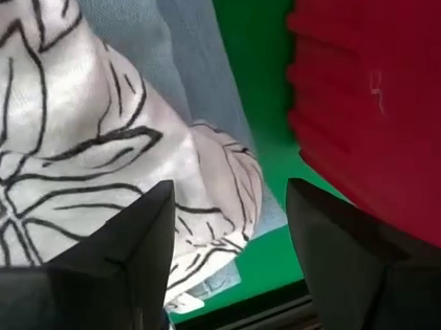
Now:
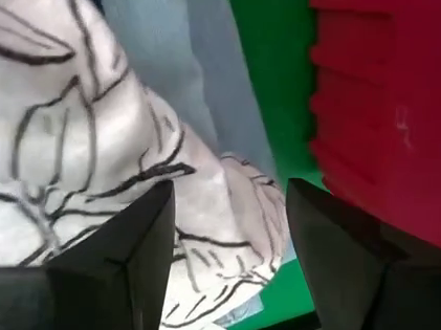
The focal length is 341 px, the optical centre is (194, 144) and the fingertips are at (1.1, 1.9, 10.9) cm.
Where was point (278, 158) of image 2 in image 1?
[253, 128]
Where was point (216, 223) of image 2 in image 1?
[184, 188]
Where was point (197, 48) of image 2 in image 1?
[164, 7]
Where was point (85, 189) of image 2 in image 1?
[36, 150]
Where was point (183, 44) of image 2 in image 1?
[149, 2]
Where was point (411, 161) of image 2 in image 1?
[385, 127]
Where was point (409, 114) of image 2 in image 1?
[383, 79]
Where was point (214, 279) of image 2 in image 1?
[184, 246]
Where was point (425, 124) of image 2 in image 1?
[399, 88]
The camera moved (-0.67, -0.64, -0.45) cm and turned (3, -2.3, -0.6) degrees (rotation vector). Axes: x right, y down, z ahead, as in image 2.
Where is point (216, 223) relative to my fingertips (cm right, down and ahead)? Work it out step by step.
Match in image 1: (184, 188)
Lens distortion: small
Corrected for the turn = (184, 188) rotated by (-3, 2.3, 0.6) degrees = (197, 206)
Shift in x = 197 - 216 = -19 px
Pixels from centre = 197 - 194 = 3 px
Depth = (focal length · move right - pixels from centre · move ahead) / shift = (341 · (-0.67) - 3 · (-0.45)) / (-19) = (-228.47 - (-1.35)) / (-19) = -227.12 / (-19) = 12.0 cm
Right of the camera = (x - centre x) · depth / focal length = (216 - 194) · 12.0 / 341 = 0.8 cm
Down from the camera = (y - centre y) · depth / focal length = (223 - 144) · 12.0 / 341 = 2.8 cm
Offset = (right, down, depth) - fingertips = (0.8, 2.8, 12.0) - (1.1, 1.9, 10.9) = (-0.3, 0.9, 1.1) cm
Between the fingers? maybe
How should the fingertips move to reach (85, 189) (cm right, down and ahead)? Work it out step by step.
Match in image 1: (36, 150)
Lens distortion: small
Corrected for the turn = (36, 150) rotated by (-3, 2.3, 0.6) degrees = (52, 166)
Shift in x = 52 - 85 = -33 px
Pixels from centre = 52 - 194 = -142 px
Depth = (focal length · move right - pixels from centre · move ahead) / shift = (341 · (-0.67) - (-142) · (-0.45)) / (-33) = (-228.47 - 63.9) / (-33) = -292.37 / (-33) = 8.9 cm
Right of the camera = (x - centre x) · depth / focal length = (85 - 194) · 8.9 / 341 = -2.8 cm
Down from the camera = (y - centre y) · depth / focal length = (189 - 144) · 8.9 / 341 = 1.2 cm
Offset = (right, down, depth) - fingertips = (-2.8, 1.2, 8.9) - (1.1, 1.9, 10.9) = (-3.9, -0.7, -2.0) cm
Between the fingers? maybe
